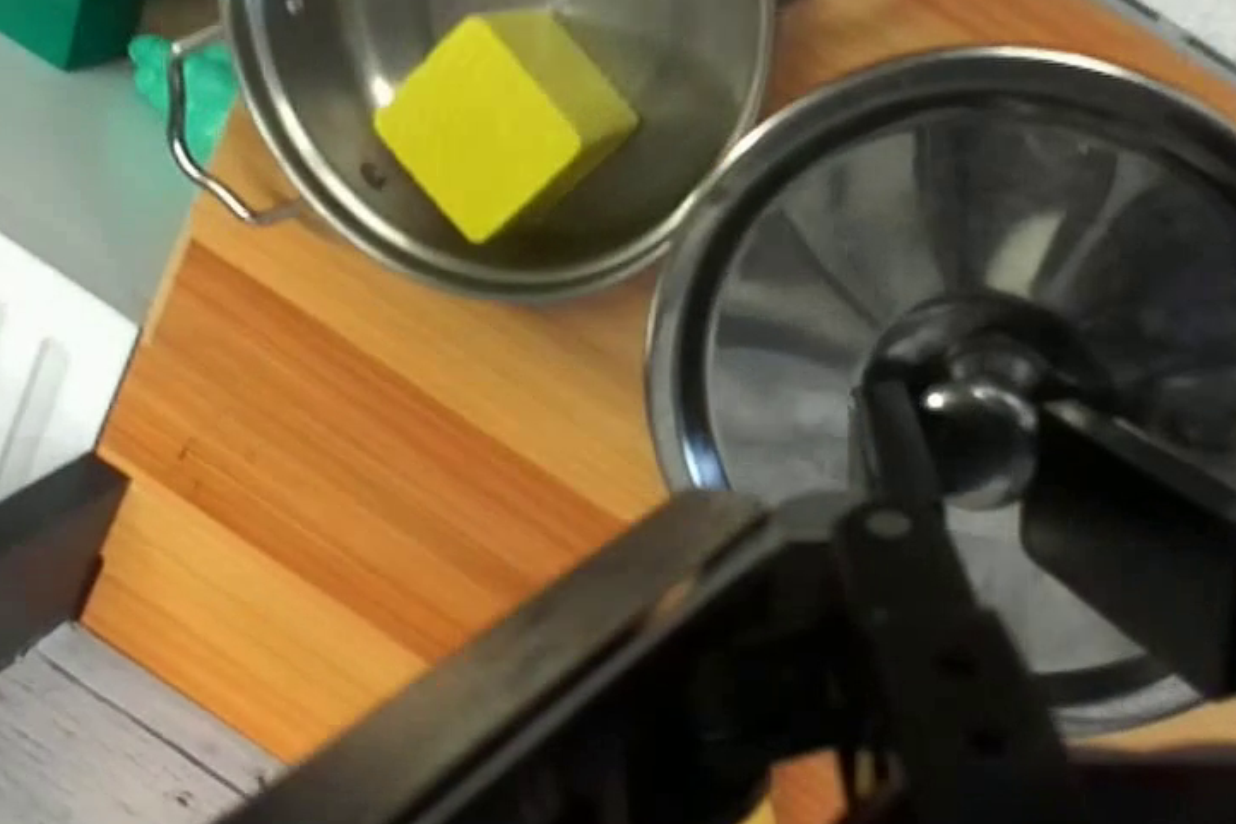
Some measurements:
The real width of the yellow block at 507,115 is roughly 4 centimeters.
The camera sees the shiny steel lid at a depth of 17 centimeters.
